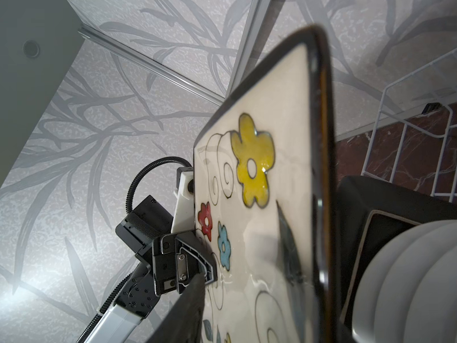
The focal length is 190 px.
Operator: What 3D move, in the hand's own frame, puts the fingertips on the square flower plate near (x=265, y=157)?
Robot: 0.9 cm to the right, then 5.6 cm up, then 1.4 cm forward
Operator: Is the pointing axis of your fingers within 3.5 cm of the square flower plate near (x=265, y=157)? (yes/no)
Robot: No
